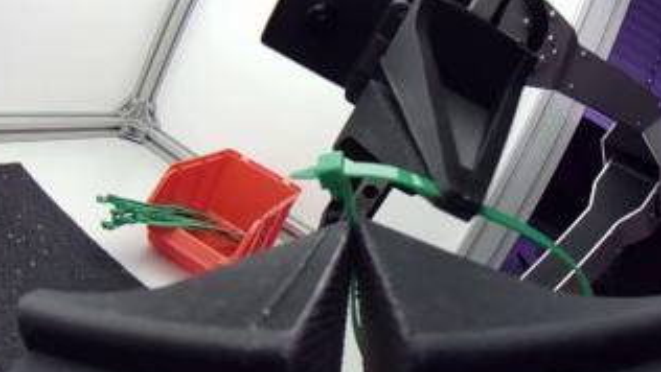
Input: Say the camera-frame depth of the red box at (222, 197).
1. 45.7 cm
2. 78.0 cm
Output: 2
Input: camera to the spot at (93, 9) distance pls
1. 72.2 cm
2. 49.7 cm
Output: 1
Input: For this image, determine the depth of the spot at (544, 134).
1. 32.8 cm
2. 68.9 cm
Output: 2
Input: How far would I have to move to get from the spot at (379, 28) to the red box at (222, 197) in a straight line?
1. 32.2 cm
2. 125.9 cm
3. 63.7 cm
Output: 3
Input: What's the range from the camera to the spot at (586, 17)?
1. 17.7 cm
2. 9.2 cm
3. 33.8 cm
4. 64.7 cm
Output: 4
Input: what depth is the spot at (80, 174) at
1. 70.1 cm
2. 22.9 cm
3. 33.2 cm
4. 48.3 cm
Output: 1
